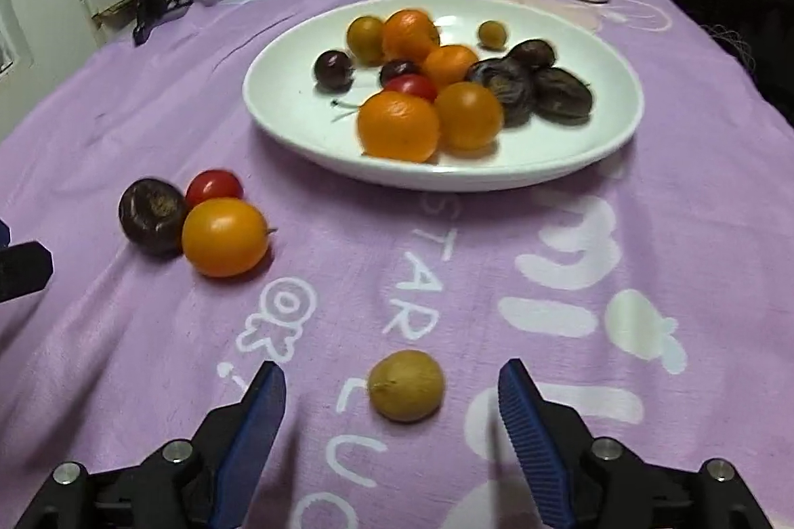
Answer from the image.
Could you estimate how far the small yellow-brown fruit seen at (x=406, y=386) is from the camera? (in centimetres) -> roughly 12.7 cm
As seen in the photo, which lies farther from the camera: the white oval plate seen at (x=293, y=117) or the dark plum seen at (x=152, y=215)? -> the white oval plate
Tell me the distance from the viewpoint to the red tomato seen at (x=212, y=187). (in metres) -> roughly 0.189 m
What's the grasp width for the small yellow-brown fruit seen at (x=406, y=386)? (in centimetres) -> roughly 2.6 cm
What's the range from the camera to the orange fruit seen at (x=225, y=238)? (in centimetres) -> roughly 16.5 cm
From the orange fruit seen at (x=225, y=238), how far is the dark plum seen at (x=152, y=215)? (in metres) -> roughly 0.053 m
